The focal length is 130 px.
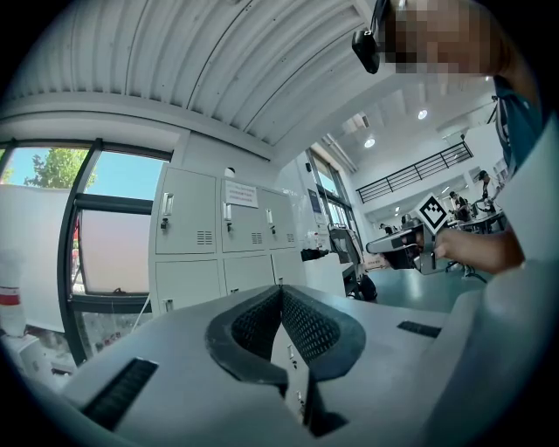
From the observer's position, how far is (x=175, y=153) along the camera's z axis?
3.137 ft

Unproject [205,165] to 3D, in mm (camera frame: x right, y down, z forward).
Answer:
(-765, -584, 1194)

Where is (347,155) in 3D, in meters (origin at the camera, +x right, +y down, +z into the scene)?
(3.221, -3.176, 5.539)

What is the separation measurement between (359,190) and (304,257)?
6.902 meters

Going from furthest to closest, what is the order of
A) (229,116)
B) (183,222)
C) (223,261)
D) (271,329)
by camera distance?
(229,116) → (223,261) → (183,222) → (271,329)

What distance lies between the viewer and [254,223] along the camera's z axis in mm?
803

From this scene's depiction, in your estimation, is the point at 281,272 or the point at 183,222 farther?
the point at 281,272

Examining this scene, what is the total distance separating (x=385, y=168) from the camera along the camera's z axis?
531.1 cm

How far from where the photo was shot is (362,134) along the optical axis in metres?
4.836

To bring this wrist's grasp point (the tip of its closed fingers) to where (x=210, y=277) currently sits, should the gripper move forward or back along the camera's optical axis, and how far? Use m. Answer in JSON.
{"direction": "forward", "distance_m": 0.420}

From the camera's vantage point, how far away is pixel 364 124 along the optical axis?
388.6cm

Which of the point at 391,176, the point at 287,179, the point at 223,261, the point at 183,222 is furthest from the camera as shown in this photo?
the point at 391,176

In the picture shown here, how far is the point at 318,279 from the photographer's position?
97.4 cm

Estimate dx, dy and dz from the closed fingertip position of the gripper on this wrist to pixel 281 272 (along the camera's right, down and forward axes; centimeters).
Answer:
(0.3, 27.8, 71.1)

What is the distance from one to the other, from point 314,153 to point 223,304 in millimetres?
5609

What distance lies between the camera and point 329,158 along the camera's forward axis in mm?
5292

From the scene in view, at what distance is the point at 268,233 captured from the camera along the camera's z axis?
853 millimetres

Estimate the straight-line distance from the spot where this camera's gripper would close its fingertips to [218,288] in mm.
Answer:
576

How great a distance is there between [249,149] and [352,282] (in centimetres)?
254.5

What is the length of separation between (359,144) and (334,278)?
22.882 feet

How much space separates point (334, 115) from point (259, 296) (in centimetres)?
179.9

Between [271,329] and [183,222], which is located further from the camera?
[183,222]

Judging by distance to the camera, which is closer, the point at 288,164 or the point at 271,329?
the point at 271,329

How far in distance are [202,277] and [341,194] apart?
5866 mm

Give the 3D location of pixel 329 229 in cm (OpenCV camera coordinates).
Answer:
(100.5, 14.8, 256.4)

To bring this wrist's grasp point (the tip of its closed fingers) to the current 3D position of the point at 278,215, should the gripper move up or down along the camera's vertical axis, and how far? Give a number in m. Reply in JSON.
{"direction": "up", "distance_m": 0.103}

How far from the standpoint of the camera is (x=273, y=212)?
37.28 inches
